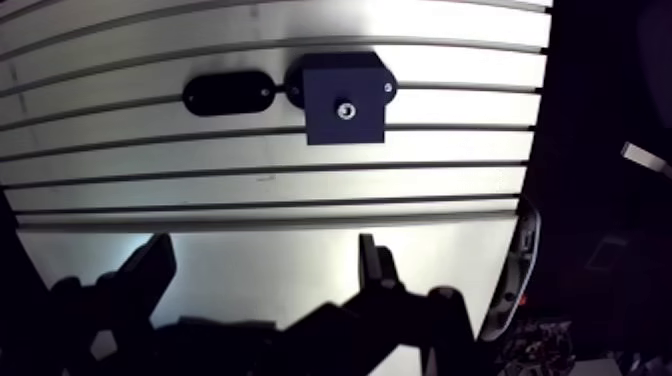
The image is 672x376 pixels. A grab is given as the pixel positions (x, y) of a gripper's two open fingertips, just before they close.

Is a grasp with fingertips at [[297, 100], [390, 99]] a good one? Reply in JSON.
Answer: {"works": true}

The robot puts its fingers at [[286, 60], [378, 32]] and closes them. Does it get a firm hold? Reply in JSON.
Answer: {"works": false, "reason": "slips"}

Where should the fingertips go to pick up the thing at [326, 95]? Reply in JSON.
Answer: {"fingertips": [[297, 100], [390, 98]]}

